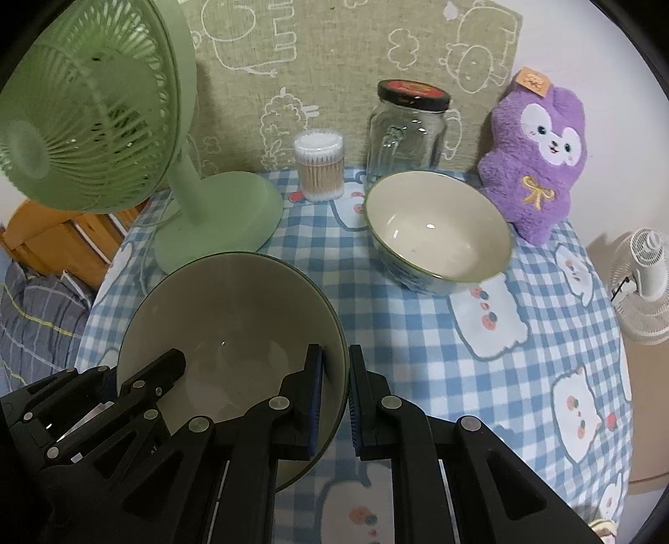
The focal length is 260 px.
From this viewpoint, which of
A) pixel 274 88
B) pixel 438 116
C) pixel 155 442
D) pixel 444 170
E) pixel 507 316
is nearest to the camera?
pixel 155 442

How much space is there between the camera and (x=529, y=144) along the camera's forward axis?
186 millimetres

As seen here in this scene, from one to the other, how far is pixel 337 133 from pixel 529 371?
12.34 inches

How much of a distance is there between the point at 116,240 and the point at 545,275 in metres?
0.750

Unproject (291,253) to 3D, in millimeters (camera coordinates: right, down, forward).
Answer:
(-41, -34, 253)

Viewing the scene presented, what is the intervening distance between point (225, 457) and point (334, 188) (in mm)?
279

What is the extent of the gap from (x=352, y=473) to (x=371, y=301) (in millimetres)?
142

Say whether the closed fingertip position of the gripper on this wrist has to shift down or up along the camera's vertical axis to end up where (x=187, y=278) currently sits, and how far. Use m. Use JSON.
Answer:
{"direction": "up", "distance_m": 0.042}

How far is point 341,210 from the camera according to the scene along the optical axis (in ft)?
0.926

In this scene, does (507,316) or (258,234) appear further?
(258,234)

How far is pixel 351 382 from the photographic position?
93 mm

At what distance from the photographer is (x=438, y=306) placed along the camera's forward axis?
21.7 centimetres

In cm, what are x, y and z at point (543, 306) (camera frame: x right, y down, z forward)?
(22.8, 2.0, 20.8)

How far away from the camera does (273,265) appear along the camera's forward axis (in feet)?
0.428

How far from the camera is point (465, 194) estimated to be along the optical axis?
20.5 cm

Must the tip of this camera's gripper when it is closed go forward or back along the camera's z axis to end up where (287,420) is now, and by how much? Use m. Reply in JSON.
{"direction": "back", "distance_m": 0.056}

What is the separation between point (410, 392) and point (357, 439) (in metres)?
0.125

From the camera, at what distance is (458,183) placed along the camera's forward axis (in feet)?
0.679

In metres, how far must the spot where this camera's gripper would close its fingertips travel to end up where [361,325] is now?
0.085

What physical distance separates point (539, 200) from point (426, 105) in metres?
0.169

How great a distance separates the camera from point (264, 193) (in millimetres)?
277

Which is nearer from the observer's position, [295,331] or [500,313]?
[295,331]

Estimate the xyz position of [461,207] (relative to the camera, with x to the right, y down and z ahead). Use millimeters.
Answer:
(120, -74, 210)

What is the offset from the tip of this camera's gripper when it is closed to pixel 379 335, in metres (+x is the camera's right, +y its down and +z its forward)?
(0.037, 0.002, 0.076)

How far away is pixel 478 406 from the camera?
0.167m

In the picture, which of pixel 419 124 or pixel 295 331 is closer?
pixel 295 331

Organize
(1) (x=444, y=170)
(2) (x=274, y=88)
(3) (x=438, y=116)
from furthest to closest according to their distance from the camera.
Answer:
(1) (x=444, y=170)
(2) (x=274, y=88)
(3) (x=438, y=116)
